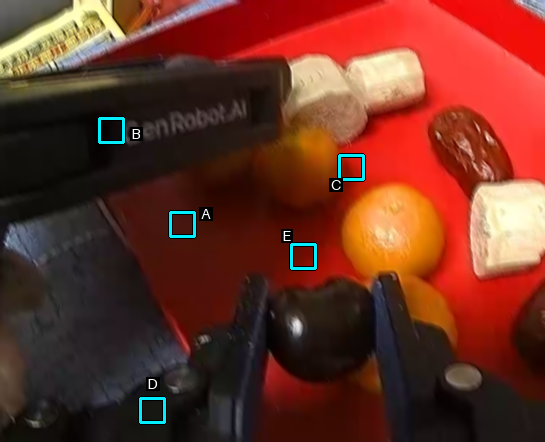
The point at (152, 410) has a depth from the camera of 7.2 cm.
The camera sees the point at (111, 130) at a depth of 7.6 cm.
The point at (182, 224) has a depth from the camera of 18.5 cm.
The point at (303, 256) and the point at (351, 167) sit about 4.8 cm from each other.
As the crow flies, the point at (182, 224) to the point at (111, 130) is 11.1 cm.
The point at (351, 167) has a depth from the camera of 19.6 cm.
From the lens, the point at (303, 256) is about 17.3 cm away.
